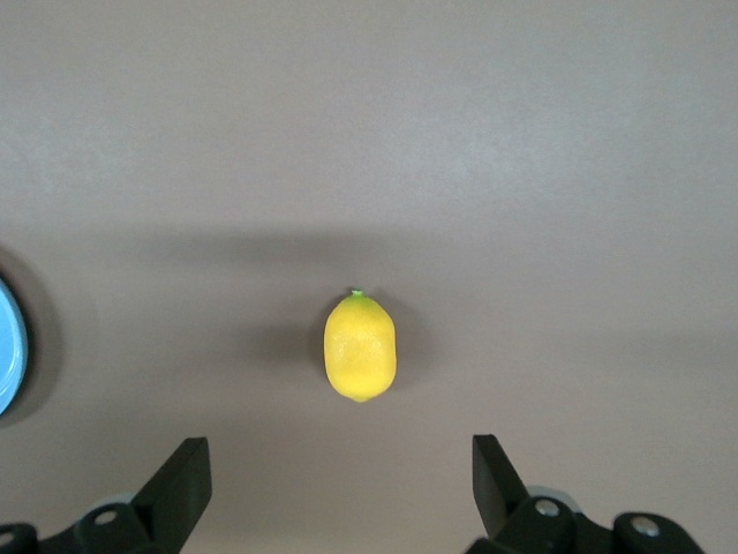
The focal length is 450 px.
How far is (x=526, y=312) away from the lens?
39.1cm

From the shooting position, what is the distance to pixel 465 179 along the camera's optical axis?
1.222ft

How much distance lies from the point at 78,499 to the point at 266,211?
0.358 metres

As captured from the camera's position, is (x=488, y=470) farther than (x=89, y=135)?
No

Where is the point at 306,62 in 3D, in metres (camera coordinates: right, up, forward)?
(-0.053, 0.176, 0.362)

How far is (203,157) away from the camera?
381 mm

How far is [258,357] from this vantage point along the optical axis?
41.2cm

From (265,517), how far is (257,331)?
0.194 m

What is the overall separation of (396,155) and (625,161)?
18.8 centimetres

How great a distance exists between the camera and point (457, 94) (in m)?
0.360

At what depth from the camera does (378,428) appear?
41.9cm

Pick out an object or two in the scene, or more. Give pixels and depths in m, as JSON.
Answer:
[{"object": "lemon", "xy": [360, 349], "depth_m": 0.345}]

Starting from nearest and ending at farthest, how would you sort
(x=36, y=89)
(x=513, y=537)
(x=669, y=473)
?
(x=513, y=537) → (x=36, y=89) → (x=669, y=473)

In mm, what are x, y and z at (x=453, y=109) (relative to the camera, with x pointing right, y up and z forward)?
(67, 138, 362)

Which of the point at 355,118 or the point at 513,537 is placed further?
the point at 355,118

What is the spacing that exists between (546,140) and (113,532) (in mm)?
373

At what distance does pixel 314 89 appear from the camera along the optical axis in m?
0.366

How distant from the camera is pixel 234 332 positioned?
1.343ft
